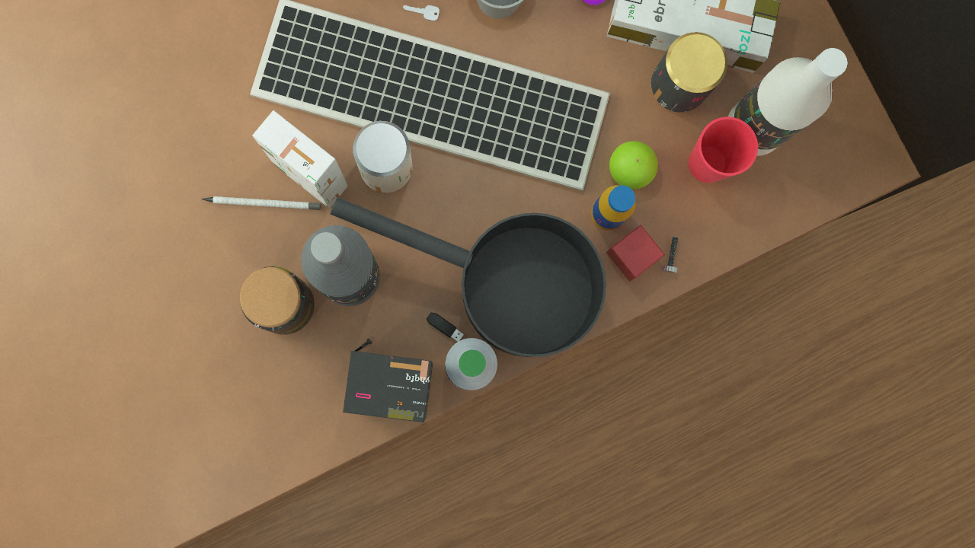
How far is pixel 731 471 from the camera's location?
209.5 cm

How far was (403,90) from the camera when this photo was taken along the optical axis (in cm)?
148.5

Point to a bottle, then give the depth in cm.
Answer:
[790, 98], 129.9 cm

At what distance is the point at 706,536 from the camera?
2083 mm

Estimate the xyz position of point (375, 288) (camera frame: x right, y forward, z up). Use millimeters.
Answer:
(-138, 1464, -18)

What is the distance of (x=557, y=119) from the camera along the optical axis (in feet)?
4.886

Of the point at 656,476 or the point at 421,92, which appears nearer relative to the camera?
the point at 421,92

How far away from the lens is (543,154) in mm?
1485

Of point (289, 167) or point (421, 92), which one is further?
point (421, 92)

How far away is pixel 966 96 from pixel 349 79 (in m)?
0.746

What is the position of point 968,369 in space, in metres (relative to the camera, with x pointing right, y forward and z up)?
(0.864, 2.129, -0.172)

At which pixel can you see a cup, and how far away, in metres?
(723, 150), 1.497 metres

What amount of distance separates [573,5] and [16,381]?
0.839m

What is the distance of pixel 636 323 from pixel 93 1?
1.072 metres

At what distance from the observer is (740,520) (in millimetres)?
2088

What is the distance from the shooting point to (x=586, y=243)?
4.623ft

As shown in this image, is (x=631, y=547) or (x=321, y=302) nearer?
(x=321, y=302)

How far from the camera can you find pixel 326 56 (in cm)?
148.6

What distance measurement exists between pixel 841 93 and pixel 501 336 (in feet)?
1.764
